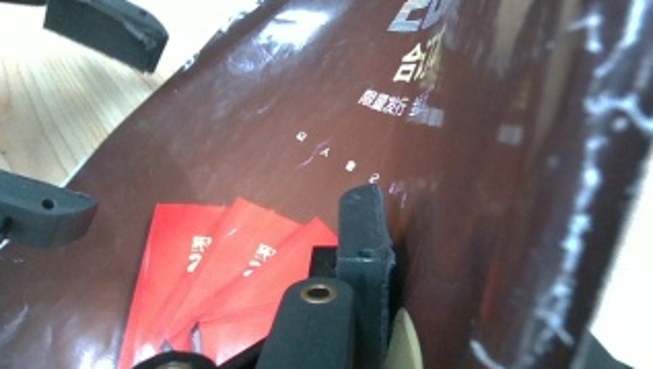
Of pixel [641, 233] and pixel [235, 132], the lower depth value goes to pixel [641, 233].
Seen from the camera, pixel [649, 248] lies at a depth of 120 millimetres.
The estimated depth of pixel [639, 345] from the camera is 111 millimetres.
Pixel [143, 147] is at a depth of 184 millimetres.
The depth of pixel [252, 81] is 177 millimetres.
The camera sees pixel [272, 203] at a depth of 140 millimetres.
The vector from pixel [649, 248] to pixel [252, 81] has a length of 146 millimetres.
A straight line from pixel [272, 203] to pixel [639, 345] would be 109 millimetres long.
